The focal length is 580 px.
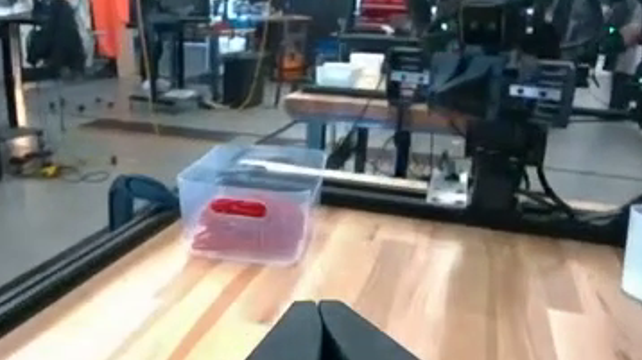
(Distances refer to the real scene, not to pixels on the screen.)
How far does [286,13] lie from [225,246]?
4.659 m

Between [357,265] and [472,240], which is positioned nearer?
[357,265]

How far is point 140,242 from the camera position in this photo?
0.612 meters

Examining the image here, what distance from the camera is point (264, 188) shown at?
2.528 ft

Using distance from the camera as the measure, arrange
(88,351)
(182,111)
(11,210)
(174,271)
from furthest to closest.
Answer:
(182,111) > (11,210) > (174,271) > (88,351)

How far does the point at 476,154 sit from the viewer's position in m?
0.741

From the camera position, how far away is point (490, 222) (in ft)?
2.442

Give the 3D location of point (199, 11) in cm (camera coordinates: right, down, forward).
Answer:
(-104.7, -143.9, 503.8)

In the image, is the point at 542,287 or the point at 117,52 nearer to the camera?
the point at 542,287

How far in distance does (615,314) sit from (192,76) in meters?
5.043

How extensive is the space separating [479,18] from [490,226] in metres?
0.274

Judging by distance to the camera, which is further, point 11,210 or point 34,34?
point 34,34

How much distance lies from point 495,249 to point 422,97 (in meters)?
0.193

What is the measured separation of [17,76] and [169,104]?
136.9cm

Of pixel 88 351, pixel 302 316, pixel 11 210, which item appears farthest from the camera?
pixel 11 210

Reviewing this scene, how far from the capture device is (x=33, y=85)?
4743 mm

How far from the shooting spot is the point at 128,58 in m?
5.010

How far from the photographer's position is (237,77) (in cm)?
523.9

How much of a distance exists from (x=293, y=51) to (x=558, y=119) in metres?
4.661

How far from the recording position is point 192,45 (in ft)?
16.987

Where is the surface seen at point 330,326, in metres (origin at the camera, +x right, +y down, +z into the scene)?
(0.001, 0.023, 0.090)

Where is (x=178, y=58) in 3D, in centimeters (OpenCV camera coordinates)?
(-126.0, -106.6, 511.6)

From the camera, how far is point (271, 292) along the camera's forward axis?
1.726 feet
